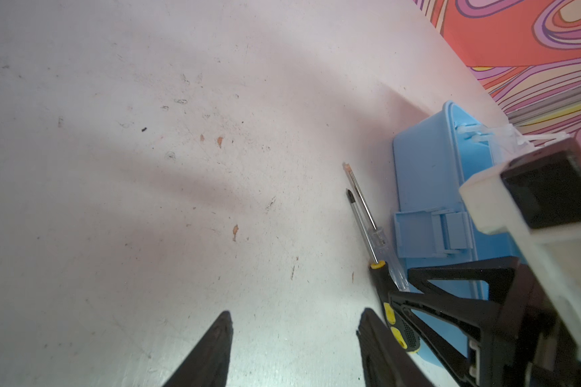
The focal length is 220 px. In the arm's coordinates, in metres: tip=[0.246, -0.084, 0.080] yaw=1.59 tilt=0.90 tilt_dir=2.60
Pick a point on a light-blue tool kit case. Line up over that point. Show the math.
Light-blue tool kit case: pixel (426, 180)
Spot straight below the gripper: (233, 301)
Gap right in the picture ≈ 0.190 m
Gap up in the picture ≈ 0.101 m
Picture right, in the arm's axes = (cos(yaw), sin(yaw)) = (cos(1.59), sin(1.59)) = (-0.019, 1.000)
Picture up, in the arm's axes = (-sin(yaw), cos(yaw)) = (-1.000, -0.019)
Move = gap right * picture right + gap up * picture up = 0.190 * (-0.019, 1.000) + 0.101 * (-1.000, -0.019) = (-0.105, 0.188) m
Goal = tip + move = (0.246, -0.084) + (-0.105, 0.188) = (0.141, 0.104) m
Length of the move = sqrt((-0.105)^2 + 0.188^2) = 0.215 m
Lined up before moving (within 0.02 m)? 0.215 >= 0.02, so no
